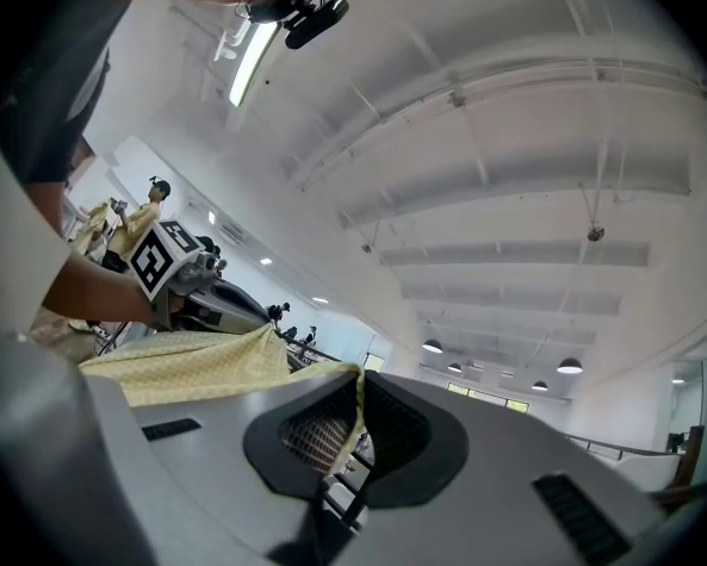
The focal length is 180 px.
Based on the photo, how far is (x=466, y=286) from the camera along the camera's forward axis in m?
4.006

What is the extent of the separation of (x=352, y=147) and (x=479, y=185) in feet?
5.827

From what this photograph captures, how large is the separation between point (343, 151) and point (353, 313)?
3838 mm

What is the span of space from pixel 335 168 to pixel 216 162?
2.131 metres

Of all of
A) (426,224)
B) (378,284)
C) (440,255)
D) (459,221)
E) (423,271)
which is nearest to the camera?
(459,221)

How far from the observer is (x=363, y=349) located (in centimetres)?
588.8

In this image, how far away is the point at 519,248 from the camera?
7.923 feet

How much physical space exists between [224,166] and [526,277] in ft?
19.735

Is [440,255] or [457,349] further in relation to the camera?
[457,349]

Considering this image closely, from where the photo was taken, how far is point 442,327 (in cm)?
550.4

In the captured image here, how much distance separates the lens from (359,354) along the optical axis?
582.8 centimetres

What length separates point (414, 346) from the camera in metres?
6.408

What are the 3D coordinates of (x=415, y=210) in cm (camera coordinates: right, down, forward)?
(99.3, -118.4, 269.6)

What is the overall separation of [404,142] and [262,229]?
107.78 inches

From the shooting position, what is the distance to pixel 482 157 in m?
1.615

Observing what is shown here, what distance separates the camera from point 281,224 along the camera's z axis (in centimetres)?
328.3

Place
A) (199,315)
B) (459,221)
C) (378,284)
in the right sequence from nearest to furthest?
1. (199,315)
2. (459,221)
3. (378,284)

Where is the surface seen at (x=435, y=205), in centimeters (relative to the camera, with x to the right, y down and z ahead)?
(123.0, -117.9, 243.6)

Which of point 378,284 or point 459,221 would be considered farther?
point 378,284

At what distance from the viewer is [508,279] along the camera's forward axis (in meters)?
3.044

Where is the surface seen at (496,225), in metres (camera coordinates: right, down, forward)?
(2.297, -0.937, 2.342)

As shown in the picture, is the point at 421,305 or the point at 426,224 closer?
the point at 426,224

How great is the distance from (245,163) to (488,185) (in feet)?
12.840
